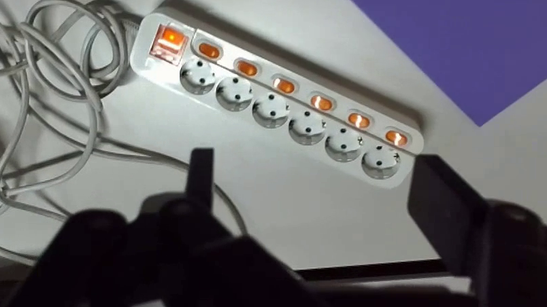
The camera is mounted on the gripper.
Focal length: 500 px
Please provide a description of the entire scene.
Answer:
A white power strip with a row of round sockets and orange switches lies diagonally on a pale surface. A light-coloured cable is looped at the left, and a plain blue-purple area occupies the upper right corner. Dark, blurry gripper parts appear along the lower part of the view.
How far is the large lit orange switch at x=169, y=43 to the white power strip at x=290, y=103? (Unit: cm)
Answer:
roughly 13.8 cm
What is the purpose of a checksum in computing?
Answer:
A checksum is used to detect errors in data that has been stored or transmitted.
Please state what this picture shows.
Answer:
The picture shows a white power strip with six sockets and orange switches on a pale surface, with a coiled cable to its left and dark gripper parts in the foreground.
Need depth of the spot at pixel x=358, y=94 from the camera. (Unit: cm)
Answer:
roughly 53.9 cm
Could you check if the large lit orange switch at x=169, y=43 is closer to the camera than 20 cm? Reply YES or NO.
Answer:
NO
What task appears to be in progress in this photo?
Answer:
The gripper appears to be positioned over a power strip, possibly to operate its switches or sockets, although the exact task is not clear.
